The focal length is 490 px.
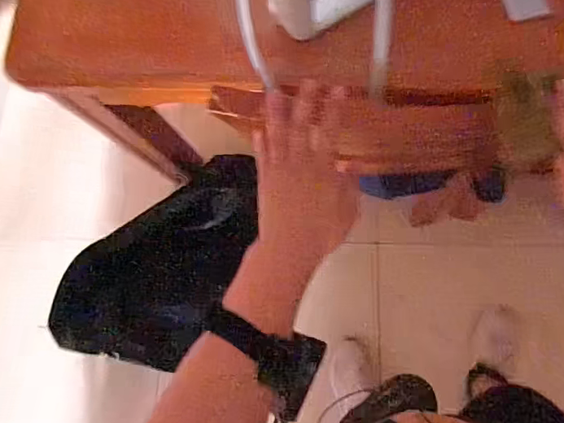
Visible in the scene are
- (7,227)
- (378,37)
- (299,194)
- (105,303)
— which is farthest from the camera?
(7,227)

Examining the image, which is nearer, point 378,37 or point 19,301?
point 378,37

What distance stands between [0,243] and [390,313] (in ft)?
3.719

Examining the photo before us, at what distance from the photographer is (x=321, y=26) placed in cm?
66.7

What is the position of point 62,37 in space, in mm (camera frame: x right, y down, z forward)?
(-357, -285, 795)

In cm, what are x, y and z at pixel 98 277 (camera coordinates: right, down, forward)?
(-43.4, 15.5, 120.1)

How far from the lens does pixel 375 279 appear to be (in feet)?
4.348

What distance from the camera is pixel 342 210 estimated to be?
446 millimetres

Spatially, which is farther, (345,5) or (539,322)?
(539,322)

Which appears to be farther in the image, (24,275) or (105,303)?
(24,275)

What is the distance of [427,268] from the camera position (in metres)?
1.298

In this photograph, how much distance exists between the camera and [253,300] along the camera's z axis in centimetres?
41.6

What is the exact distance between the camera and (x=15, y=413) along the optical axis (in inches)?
59.01

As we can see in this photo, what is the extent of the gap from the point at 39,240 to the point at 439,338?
1.196 m

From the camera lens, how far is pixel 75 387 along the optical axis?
1.564 meters

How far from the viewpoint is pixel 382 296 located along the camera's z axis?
132.3 cm

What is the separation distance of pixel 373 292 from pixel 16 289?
3.427ft

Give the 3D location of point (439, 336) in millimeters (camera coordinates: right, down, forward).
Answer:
(414, 326, 1292)

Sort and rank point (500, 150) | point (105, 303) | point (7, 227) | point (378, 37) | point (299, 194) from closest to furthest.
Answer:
point (299, 194)
point (378, 37)
point (500, 150)
point (105, 303)
point (7, 227)

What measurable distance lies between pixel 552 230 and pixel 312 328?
641 millimetres

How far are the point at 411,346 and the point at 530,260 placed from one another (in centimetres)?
37.5

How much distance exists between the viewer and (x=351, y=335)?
1320mm

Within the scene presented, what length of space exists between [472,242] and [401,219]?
0.190 meters
